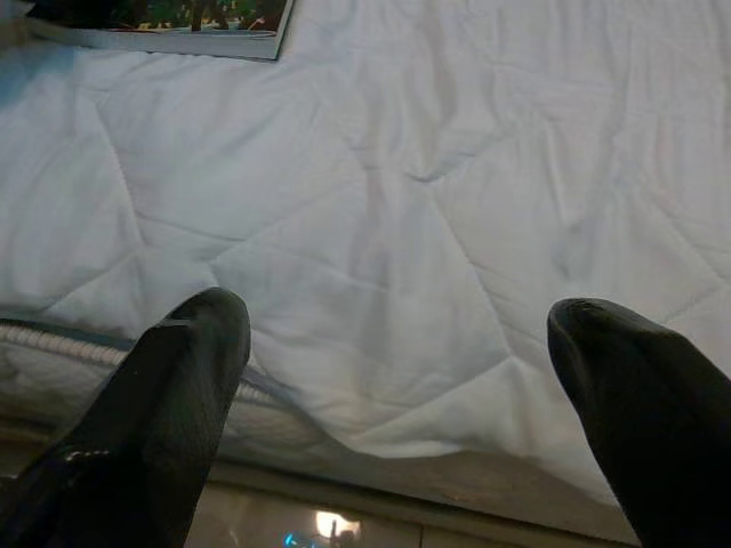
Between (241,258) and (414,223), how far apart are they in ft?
0.280

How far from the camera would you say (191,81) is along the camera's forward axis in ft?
0.835

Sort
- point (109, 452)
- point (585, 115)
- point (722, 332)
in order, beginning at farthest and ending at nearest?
point (585, 115), point (722, 332), point (109, 452)

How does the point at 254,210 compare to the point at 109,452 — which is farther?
the point at 254,210

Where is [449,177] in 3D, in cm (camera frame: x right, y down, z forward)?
(4.3, -4.7, 23.4)

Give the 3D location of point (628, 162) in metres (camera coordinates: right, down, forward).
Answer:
(0.137, -0.056, 0.238)

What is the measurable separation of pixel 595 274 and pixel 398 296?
94mm

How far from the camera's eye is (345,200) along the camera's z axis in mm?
229

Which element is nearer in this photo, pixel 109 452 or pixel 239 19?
pixel 109 452

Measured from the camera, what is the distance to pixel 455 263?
8.69 inches

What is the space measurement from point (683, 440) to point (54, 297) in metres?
0.267

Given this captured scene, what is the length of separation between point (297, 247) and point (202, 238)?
0.048m

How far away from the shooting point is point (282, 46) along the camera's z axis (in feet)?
0.887

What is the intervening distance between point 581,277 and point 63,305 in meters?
0.259

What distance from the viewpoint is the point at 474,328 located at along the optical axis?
21.7 cm

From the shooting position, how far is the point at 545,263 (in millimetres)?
220

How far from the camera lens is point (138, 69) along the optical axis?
0.257 meters

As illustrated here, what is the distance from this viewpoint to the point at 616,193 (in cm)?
23.1

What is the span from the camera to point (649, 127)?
247 millimetres

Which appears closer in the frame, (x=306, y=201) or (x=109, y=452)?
(x=109, y=452)

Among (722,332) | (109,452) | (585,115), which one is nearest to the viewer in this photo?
(109,452)

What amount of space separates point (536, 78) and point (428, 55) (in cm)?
6.3

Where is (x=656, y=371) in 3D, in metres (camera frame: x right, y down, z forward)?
(0.043, 0.015, 0.068)
